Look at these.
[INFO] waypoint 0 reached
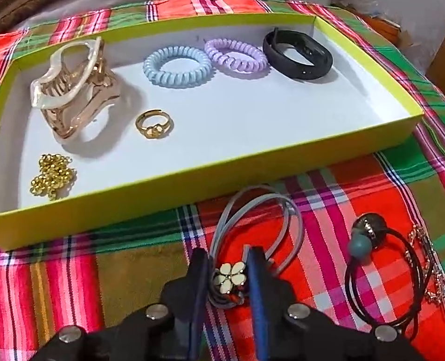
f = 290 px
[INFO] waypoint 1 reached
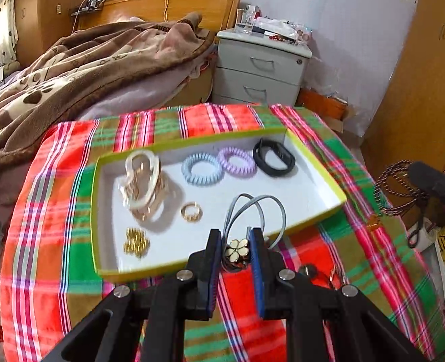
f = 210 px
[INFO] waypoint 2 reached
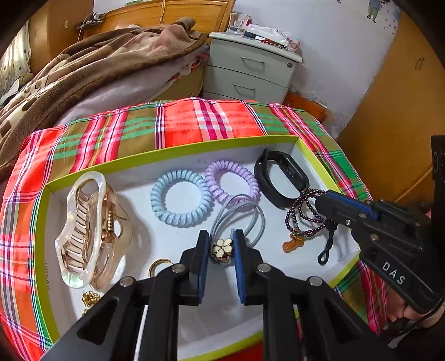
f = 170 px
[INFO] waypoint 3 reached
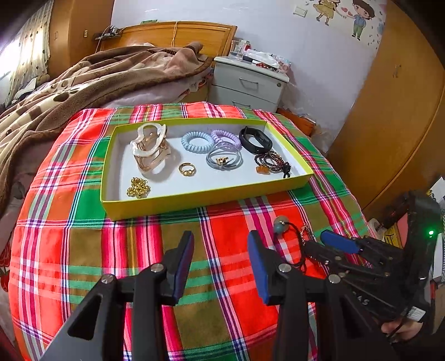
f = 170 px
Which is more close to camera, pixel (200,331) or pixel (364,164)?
pixel (200,331)

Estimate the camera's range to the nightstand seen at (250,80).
74.5 centimetres

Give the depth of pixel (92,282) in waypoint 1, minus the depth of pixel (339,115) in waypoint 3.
-88.6 centimetres

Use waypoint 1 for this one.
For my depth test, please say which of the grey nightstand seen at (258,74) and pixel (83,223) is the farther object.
the grey nightstand seen at (258,74)

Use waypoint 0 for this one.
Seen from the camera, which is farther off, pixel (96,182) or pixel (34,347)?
pixel (96,182)

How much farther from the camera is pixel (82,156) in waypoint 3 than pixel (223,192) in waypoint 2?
5.6 centimetres

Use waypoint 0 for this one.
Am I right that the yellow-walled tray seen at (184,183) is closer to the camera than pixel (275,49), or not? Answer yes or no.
yes

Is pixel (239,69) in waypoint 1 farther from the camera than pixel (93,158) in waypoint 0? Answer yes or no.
yes

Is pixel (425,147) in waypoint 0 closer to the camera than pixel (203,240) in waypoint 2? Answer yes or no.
no

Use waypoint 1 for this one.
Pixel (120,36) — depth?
76.9 centimetres

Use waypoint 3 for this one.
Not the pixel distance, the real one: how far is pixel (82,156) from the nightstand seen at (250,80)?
84.0 centimetres

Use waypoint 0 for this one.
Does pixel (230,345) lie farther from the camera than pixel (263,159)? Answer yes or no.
no

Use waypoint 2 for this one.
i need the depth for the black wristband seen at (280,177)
18.1 centimetres

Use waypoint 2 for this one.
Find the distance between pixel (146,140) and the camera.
16.7 centimetres

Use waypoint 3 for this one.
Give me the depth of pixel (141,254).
14.5 centimetres

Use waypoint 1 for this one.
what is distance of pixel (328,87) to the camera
98.2 centimetres

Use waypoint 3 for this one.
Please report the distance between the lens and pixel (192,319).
11.7 centimetres

